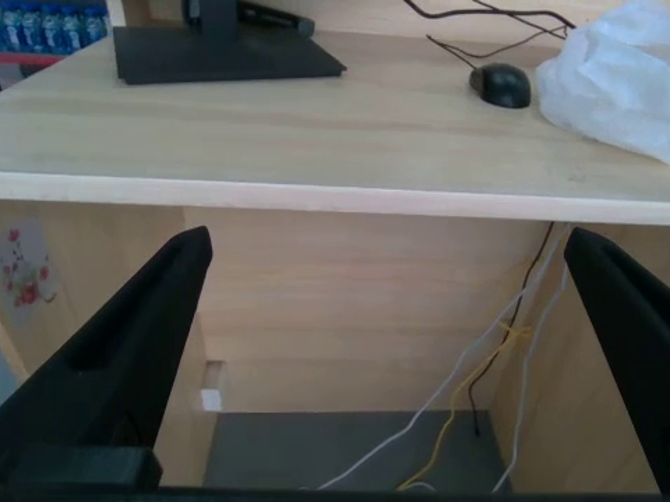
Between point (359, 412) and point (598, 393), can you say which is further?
point (359, 412)

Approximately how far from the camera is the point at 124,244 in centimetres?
60.5

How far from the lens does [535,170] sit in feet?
1.12

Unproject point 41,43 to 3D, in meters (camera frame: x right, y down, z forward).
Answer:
(-0.827, -0.584, 1.320)

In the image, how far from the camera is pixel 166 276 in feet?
0.35

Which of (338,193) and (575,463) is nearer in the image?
(338,193)

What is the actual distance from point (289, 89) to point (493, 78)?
0.21 m

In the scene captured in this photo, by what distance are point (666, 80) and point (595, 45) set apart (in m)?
0.06

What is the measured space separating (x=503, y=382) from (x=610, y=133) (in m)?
0.88

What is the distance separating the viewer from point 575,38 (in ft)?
1.23

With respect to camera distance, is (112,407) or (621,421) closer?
(112,407)

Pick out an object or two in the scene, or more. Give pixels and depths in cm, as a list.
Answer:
- wooden counter (261, 140): 34.9 cm

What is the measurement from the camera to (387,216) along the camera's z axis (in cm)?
85.3

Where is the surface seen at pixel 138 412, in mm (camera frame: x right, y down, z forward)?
(-37, 31, 87)

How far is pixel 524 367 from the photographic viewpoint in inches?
40.15

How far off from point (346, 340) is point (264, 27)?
692 millimetres

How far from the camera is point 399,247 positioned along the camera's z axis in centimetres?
89.5

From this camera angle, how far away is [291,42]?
0.54m
